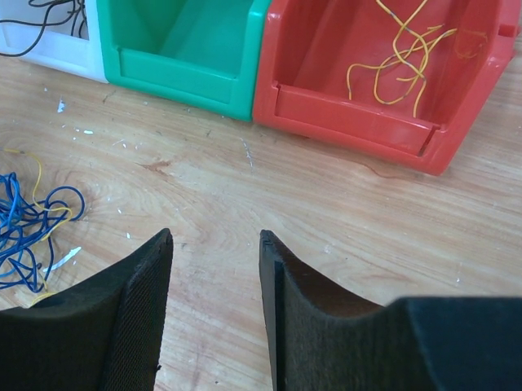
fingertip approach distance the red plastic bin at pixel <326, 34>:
0.190 metres
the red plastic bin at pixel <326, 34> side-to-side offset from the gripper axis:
Right 0.080 metres
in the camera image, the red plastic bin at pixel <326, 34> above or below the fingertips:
Above
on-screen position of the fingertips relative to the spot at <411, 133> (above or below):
Below
